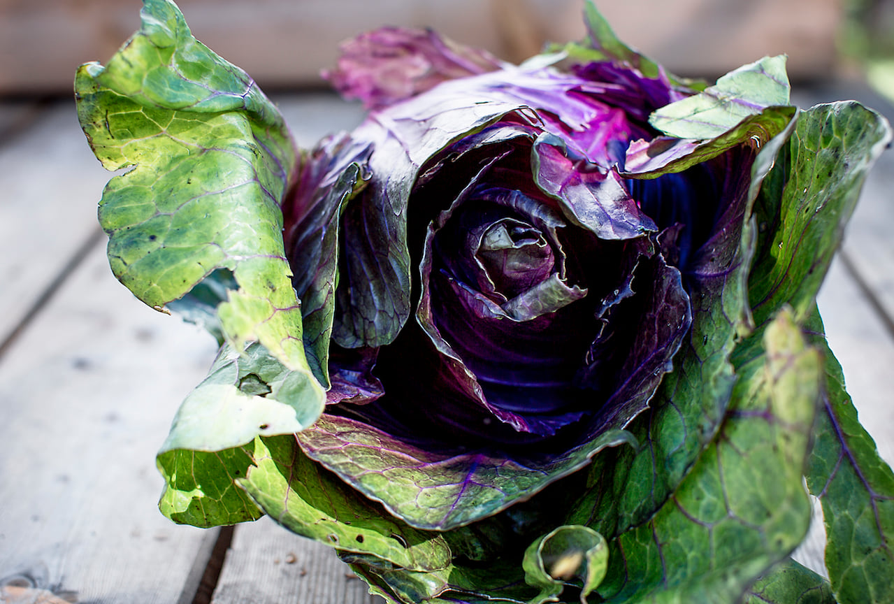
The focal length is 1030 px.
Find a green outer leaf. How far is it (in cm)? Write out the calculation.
Pixel: (683, 389)
Edges: (611, 535), (790, 124)
Size in the image = sqrt((790 - 611)^2 + (535 - 124)^2) = 448 px
Physical size: about 13.0 cm
Depth = focal length * physical size / size in the image = 1030 * 13.0 / 448 = 29.9 cm
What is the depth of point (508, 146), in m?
0.314
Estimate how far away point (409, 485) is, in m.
0.309
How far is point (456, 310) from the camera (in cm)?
32.7
